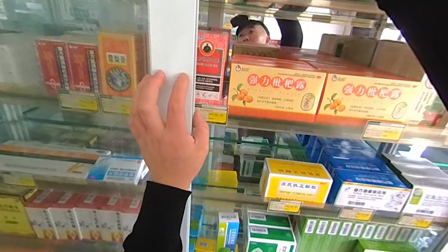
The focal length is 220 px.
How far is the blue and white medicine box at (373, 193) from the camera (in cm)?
49.4
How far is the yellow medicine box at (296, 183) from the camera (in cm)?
50.6
